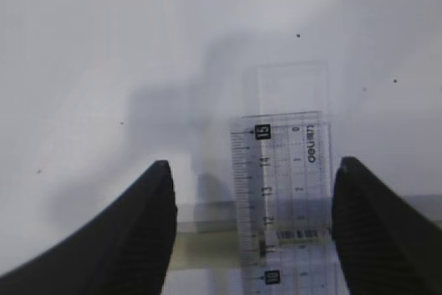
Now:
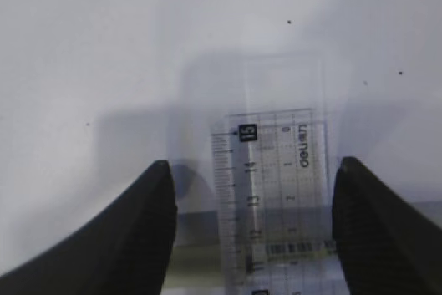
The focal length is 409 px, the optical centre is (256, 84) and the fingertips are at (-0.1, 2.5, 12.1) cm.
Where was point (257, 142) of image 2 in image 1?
[271, 140]
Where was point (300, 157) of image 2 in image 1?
[308, 153]
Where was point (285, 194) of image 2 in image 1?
[294, 186]
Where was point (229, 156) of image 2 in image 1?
[246, 152]
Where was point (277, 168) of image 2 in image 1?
[288, 163]
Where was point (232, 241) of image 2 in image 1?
[248, 226]
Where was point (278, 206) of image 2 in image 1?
[288, 197]
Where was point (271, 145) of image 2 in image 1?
[283, 143]
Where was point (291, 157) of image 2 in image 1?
[300, 153]
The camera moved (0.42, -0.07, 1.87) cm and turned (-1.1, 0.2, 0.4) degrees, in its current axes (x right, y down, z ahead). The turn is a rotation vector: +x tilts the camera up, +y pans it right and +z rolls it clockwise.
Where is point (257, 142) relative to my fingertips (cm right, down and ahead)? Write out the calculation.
In image 1: (271, 140)
Lens distortion: small
Corrected for the turn = (271, 140) rotated by (1.1, -0.2, -0.4) degrees = (270, 132)
Parallax in x = 270 - 257 = 13 px
Pixels from centre = 270 - 256 = 14 px
Depth = (focal length × move right - pixels from centre × move ahead) / parallax = (409 × 0.42 - 14 × 1.87) / 13 = (171.78 - 26.18) / 13 = 145.6 / 13 = 11.2 cm
Right of the camera = (x - centre x) × depth / focal length = (257 - 256) × 11.2 / 409 = 0.0 cm
Down from the camera = (y - centre y) × depth / focal length = (142 - 84) × 11.2 / 409 = 1.6 cm
From the fingertips = (right, down, depth) - fingertips = (0.0, 1.6, 11.2) - (-0.1, 2.5, 12.1) = (0.1, -0.9, -0.9) cm
Would the fingertips close on that exact spot? maybe
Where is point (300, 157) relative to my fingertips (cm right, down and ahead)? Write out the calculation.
In image 1: (308, 153)
Lens distortion: small
Corrected for the turn = (308, 153) rotated by (1.1, -0.2, -0.4) degrees = (307, 145)
Parallax in y = 145 - 157 = -12 px
Pixels from centre = 145 - 84 = 61 px
Depth = (focal length × move down - pixels from centre × move ahead) / parallax = (409 × (-0.07) - 61 × 1.87) / (-12) = (-28.63 - 114.07) / (-12) = -142.7 / (-12) = 11.9 cm
Right of the camera = (x - centre x) × depth / focal length = (300 - 256) × 11.9 / 409 = 1.3 cm
Down from the camera = (y - centre y) × depth / focal length = (157 - 84) × 11.9 / 409 = 2.1 cm
From the fingertips = (right, down, depth) - fingertips = (1.3, 2.1, 11.9) - (-0.1, 2.5, 12.1) = (1.4, -0.4, -0.2) cm
Would the fingertips close on that exact spot? yes
